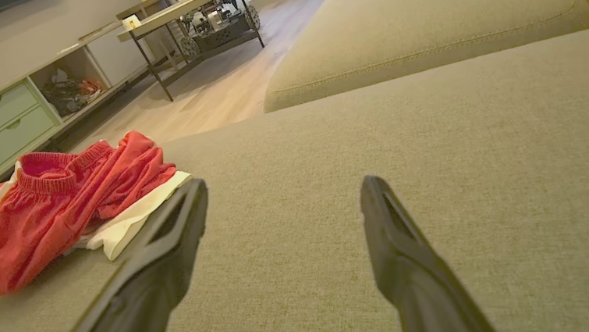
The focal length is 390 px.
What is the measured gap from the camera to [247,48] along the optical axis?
2703 millimetres

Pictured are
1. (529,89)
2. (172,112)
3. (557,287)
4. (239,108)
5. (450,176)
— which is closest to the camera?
(557,287)

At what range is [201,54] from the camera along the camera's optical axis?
113.48 inches

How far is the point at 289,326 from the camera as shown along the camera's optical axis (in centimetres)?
23.7

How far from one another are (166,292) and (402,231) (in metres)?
0.05

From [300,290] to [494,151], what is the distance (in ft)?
0.55

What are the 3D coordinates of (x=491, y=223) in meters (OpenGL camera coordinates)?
(0.117, -0.034, -0.234)

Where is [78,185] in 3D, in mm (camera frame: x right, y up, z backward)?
(-239, -22, -415)

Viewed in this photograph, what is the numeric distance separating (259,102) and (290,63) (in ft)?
3.11

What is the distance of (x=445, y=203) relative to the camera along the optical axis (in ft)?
0.85

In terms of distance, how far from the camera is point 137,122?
7.311ft

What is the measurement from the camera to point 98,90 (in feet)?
8.51

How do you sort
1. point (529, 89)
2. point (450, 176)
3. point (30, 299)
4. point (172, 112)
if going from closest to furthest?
point (450, 176) → point (529, 89) → point (30, 299) → point (172, 112)

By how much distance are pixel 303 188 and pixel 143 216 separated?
17.0 cm

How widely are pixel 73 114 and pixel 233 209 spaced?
2434 mm

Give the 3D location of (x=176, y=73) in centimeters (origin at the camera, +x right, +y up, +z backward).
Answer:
(-73.9, 57.7, -237.1)

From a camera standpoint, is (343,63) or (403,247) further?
(343,63)

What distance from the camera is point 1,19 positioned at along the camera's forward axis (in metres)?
2.33

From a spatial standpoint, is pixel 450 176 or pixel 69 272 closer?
pixel 450 176

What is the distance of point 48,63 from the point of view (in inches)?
90.32

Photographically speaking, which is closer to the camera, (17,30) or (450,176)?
(450,176)

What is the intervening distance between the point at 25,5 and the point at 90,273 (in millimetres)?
2928

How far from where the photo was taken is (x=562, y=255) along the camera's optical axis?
0.668 ft
